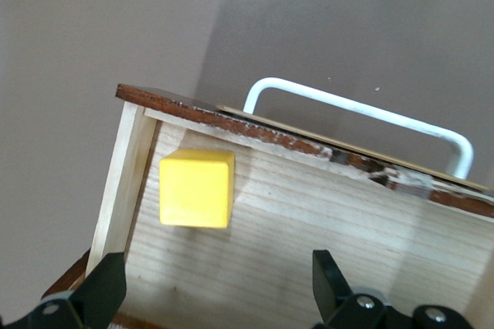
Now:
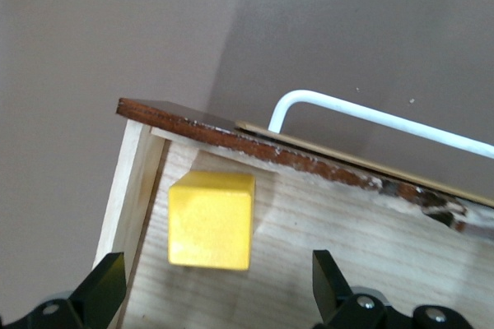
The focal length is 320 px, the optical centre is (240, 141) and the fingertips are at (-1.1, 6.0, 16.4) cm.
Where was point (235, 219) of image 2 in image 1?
[215, 186]
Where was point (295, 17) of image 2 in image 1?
[273, 14]
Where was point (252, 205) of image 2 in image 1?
[230, 175]
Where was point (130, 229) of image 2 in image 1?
[127, 199]
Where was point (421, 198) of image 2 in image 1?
[366, 165]
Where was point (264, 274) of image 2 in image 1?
[243, 237]
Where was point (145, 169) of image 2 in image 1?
[139, 147]
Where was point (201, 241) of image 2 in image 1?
[187, 205]
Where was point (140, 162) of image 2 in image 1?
[135, 139]
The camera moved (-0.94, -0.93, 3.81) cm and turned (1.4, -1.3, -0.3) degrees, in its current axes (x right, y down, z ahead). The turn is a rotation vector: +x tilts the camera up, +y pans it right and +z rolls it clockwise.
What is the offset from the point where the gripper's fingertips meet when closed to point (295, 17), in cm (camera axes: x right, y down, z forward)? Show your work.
Same point in image 1: (273, 14)
Lens distortion: small
With the camera's turn undone = (273, 14) rotated by (-1.4, 1.3, 0.3) degrees = (281, 23)
Parallax in x = 281 − 295 = -14 px
Pixels from centre = 281 − 240 = 41 px
Depth = (focal length × move right − pixels from centre × move ahead) / parallax = (320 × (-0.94) − 41 × 3.81) / (-14) = (-300.8 − 156.21) / (-14) = -457.01 / (-14) = 32.6 cm
Right of the camera = (x − centre x) × depth / focal length = (295 − 240) × 32.6 / 320 = 5.6 cm
Down from the camera = (y − centre y) × depth / focal length = (17 − 141) × 32.6 / 320 = -12.6 cm
From the fingertips = (right, down, depth) − fingertips = (5.6, -12.6, 32.6) − (-1.1, 6.0, 16.4) = (6.7, -18.6, 16.2) cm
Would closing now pinch that exact spot? no
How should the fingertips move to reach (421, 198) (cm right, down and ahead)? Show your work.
Same point in image 1: (366, 165)
Lens distortion: small
With the camera's turn undone = (366, 165) rotated by (-1.4, 1.3, 0.3) degrees = (375, 174)
Parallax in x = 375 − 421 = -46 px
Pixels from centre = 375 − 240 = 135 px
Depth = (focal length × move right − pixels from centre × move ahead) / parallax = (320 × (-0.94) − 135 × 3.81) / (-46) = (-300.8 − 514.35) / (-46) = -815.15 / (-46) = 17.7 cm
Right of the camera = (x − centre x) × depth / focal length = (421 − 240) × 17.7 / 320 = 10.0 cm
Down from the camera = (y − centre y) × depth / focal length = (198 − 141) × 17.7 / 320 = 3.2 cm
From the fingertips = (right, down, depth) − fingertips = (10.0, 3.2, 17.7) − (-1.1, 6.0, 16.4) = (11.1, -2.8, 1.3) cm
Would closing now pinch that exact spot? no
